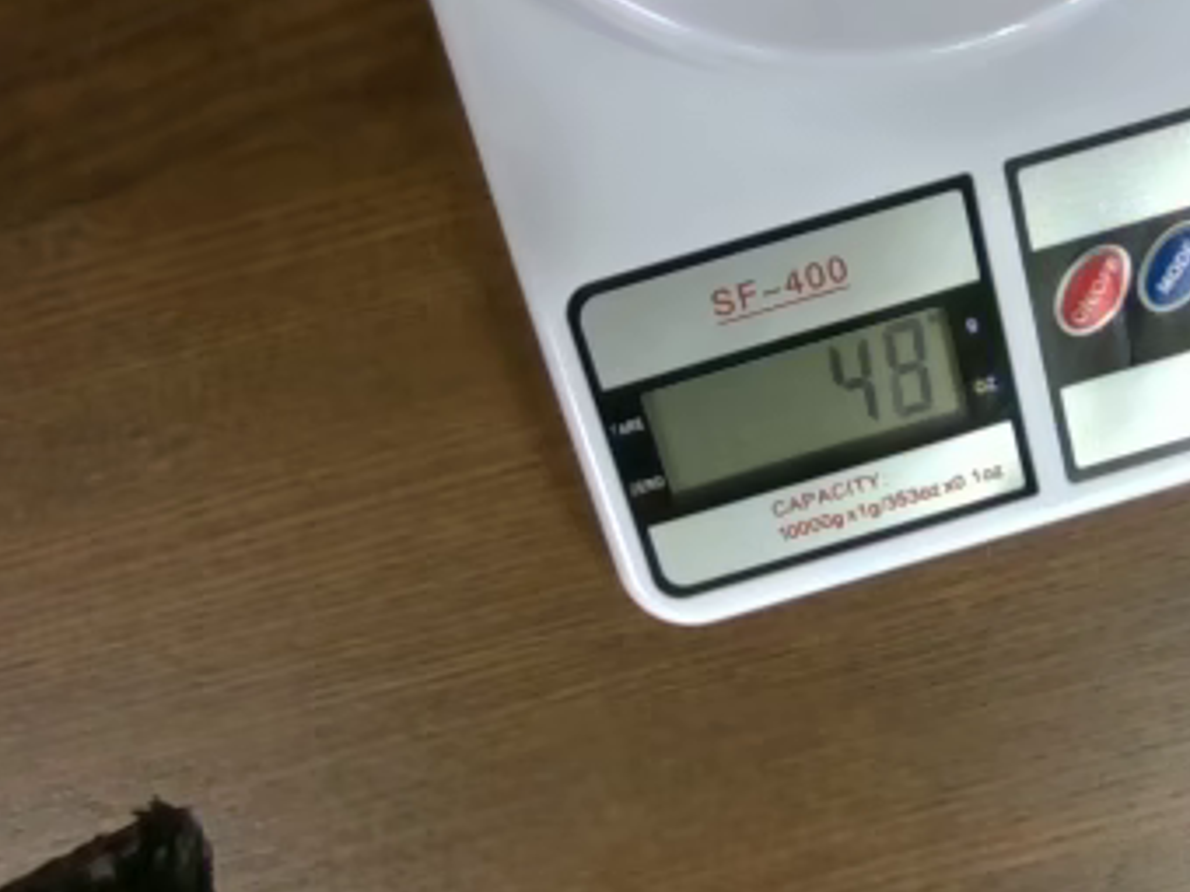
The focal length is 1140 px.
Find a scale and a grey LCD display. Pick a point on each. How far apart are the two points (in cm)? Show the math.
Scale: pixel (960, 138), depth ≈ 18.1 cm
Grey LCD display: pixel (859, 386), depth ≈ 19.1 cm
Gap across the image ≈ 4.2 cm
Depth gap = 19.1 - 18.1 = 1.0 cm
Total distance = √(gap across the image² + depth gap²) = √(4.2² + 1.0²) = 4.3 cm
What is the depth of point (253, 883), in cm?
22.0
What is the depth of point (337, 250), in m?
0.20
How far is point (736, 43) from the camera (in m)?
0.17
